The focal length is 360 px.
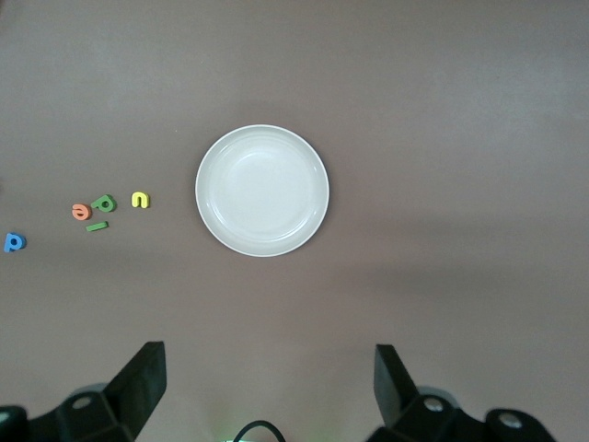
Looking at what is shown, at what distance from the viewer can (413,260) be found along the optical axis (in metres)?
0.578

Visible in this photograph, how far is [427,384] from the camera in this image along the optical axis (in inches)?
24.67

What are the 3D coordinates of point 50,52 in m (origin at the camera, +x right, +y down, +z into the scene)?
(-0.354, -0.245, 0.507)

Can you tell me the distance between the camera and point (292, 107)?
52.5 centimetres

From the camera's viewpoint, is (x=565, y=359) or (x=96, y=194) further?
(x=565, y=359)

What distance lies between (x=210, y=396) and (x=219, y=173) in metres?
0.400

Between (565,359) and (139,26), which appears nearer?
(139,26)

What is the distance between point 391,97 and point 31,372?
76.6cm

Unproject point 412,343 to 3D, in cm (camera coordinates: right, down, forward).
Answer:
(19.9, 20.7, 60.9)

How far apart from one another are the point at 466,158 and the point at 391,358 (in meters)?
0.491

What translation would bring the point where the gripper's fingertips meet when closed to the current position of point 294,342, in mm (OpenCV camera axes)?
(8, 146, 447)

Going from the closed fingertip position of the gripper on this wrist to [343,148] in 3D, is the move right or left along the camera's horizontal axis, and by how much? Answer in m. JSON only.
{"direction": "right", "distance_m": 0.082}

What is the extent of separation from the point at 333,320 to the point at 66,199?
18.60 inches

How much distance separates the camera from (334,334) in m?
0.607

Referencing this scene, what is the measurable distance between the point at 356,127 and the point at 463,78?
0.554 feet

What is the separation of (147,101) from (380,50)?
34.7cm

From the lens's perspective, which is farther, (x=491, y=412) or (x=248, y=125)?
(x=248, y=125)

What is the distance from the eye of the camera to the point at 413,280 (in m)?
0.585

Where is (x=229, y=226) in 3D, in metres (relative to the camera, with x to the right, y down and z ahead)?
(-0.105, 0.007, 0.558)

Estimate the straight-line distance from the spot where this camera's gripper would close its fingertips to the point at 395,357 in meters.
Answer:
0.058

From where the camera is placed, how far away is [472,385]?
2.057ft

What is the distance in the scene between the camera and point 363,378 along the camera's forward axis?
24.60 inches

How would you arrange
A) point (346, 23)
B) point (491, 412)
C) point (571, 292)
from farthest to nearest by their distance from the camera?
1. point (571, 292)
2. point (346, 23)
3. point (491, 412)

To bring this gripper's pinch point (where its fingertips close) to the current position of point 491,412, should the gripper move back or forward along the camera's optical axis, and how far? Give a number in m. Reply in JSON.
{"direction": "back", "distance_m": 0.063}

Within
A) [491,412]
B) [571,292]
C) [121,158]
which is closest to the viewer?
[491,412]

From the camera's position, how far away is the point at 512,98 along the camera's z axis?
522 mm

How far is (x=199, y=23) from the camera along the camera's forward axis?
0.498m
